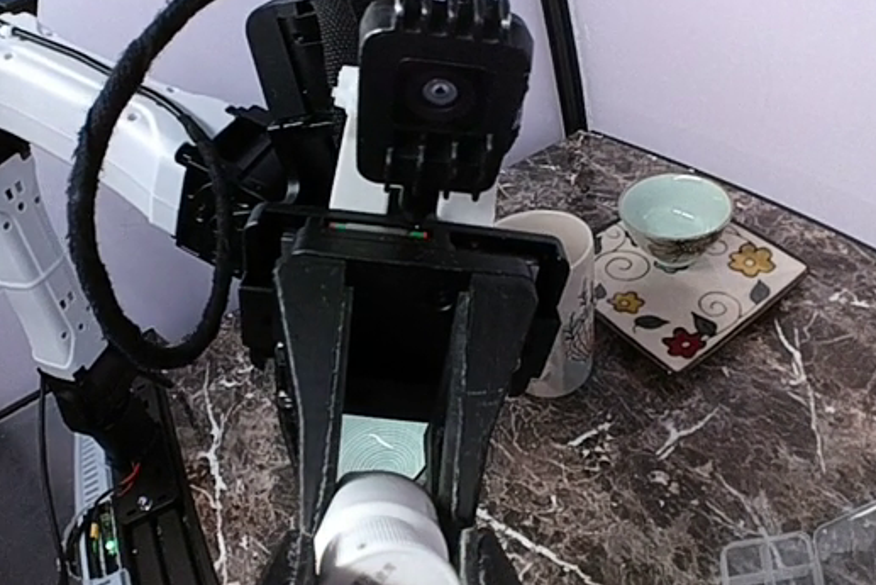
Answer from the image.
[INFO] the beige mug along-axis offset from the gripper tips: 310mm
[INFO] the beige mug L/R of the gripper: right
